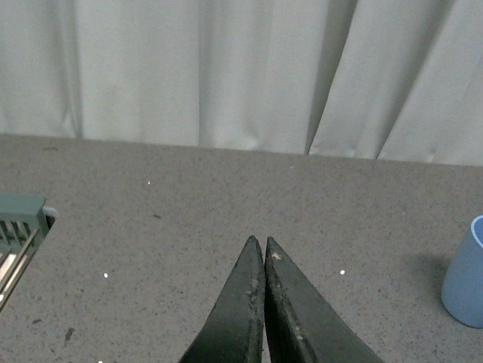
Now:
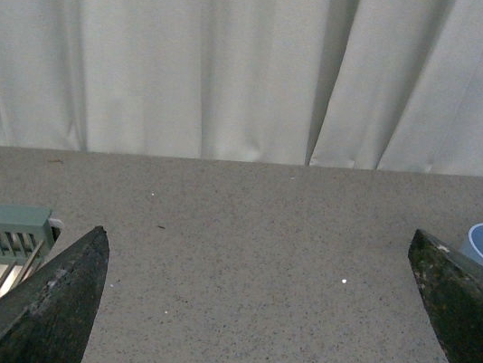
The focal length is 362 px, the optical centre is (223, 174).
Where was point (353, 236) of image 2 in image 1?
[352, 227]
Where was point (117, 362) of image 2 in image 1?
[110, 353]
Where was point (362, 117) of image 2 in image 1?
[363, 105]
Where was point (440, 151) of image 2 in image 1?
[442, 141]
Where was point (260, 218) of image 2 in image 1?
[257, 208]
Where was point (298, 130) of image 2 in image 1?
[297, 118]
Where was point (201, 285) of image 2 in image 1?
[196, 276]
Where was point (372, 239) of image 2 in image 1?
[371, 230]
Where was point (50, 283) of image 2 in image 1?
on the gripper
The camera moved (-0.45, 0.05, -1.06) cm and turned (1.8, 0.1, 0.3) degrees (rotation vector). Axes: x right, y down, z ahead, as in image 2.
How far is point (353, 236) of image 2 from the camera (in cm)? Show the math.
In image 1: (352, 227)
Lens distortion: small
Without the rotation = (352, 227) rotated by (-1.8, -0.1, -0.3) degrees = (352, 238)
Disparity in y = 238 − 236 = 2 px, too small to triangulate
Depth by eye ≈ 51.2 cm
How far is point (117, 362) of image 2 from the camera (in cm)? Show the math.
In image 1: (110, 353)
Lens distortion: small
Without the rotation = (110, 353) rotated by (-1.8, -0.1, -0.3) degrees = (108, 368)
Disparity in x = 108 − 117 = -9 px, too small to triangulate
Depth by eye ≈ 34.3 cm
